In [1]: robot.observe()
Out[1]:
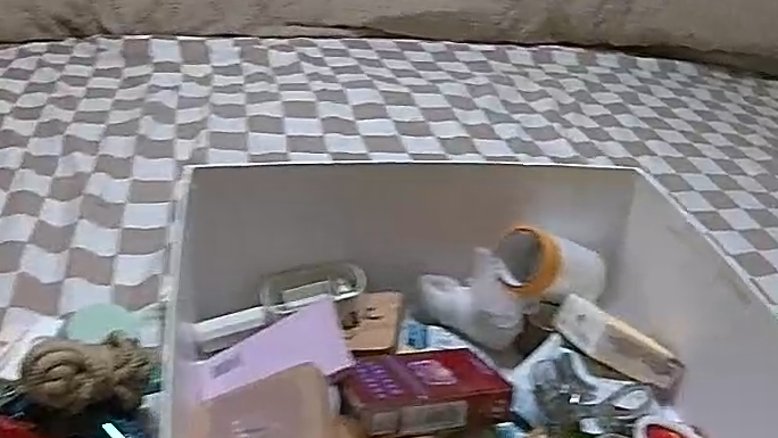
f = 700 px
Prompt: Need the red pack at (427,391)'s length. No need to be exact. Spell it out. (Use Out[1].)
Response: Eighty-nine millimetres

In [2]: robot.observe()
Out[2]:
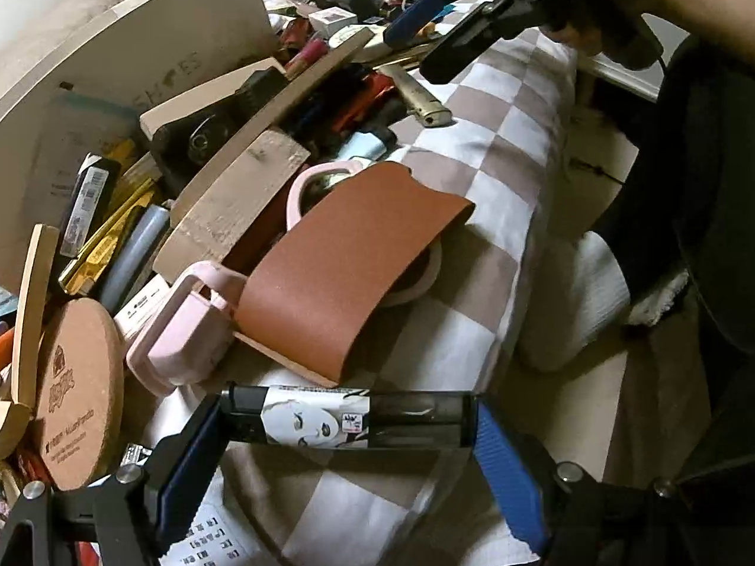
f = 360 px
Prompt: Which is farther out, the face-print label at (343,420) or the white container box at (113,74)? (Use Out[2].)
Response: The white container box

